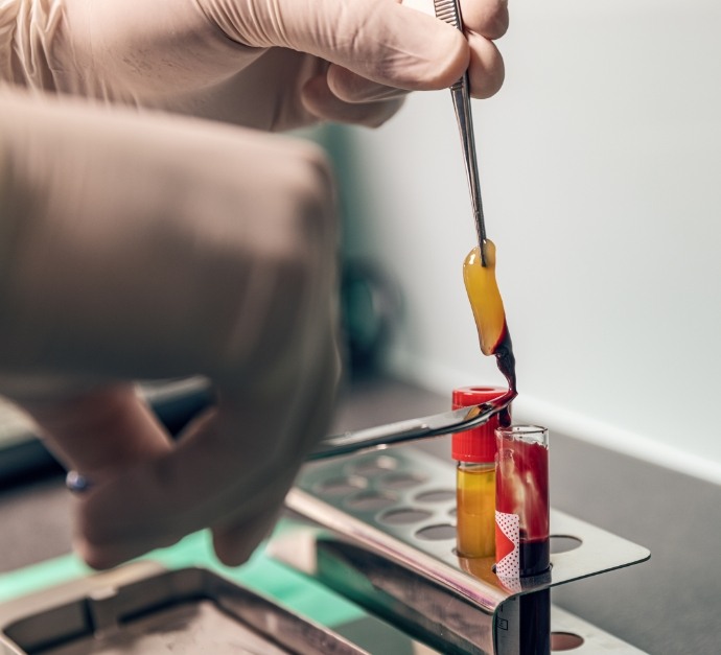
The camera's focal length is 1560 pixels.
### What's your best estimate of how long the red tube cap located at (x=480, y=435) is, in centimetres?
2.4 cm or so.

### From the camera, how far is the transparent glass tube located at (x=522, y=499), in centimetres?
I'd say 48.7 cm.

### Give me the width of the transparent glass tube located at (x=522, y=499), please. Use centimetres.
About 1.6 cm, judging by the image.

